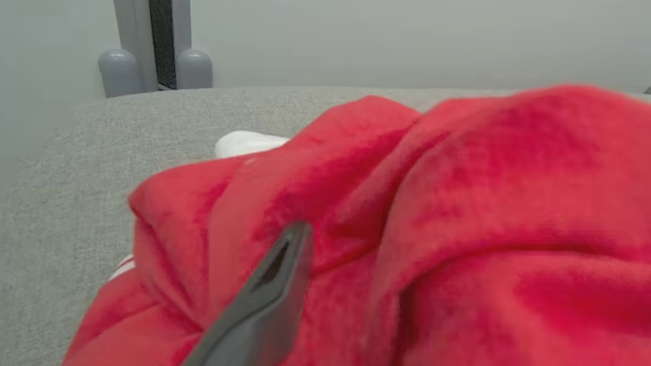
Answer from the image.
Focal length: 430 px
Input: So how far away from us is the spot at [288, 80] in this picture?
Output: 59.8 centimetres
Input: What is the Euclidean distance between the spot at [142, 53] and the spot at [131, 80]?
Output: 3.4 centimetres
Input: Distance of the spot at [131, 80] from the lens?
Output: 53.0 centimetres
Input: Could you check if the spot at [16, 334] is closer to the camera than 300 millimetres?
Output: yes
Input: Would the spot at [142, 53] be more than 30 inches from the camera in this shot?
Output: no
